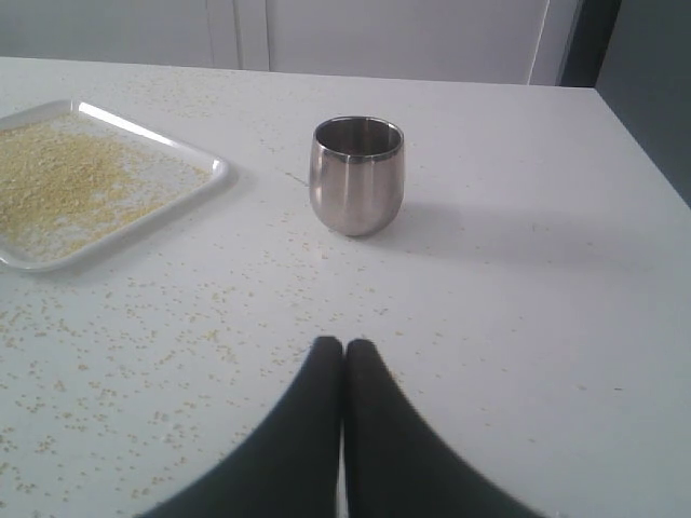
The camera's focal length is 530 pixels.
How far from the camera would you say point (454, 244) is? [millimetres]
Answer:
446
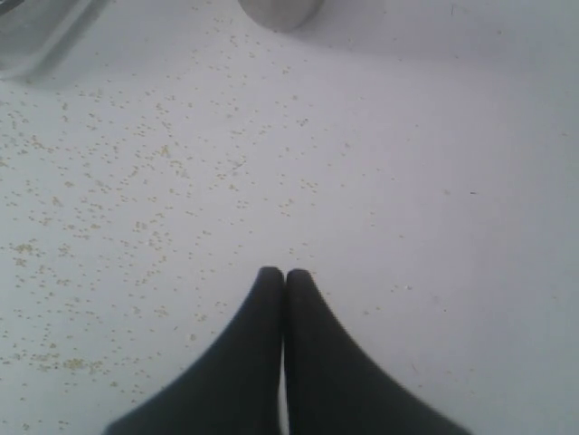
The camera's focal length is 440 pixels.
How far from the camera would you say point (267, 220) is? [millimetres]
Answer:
347
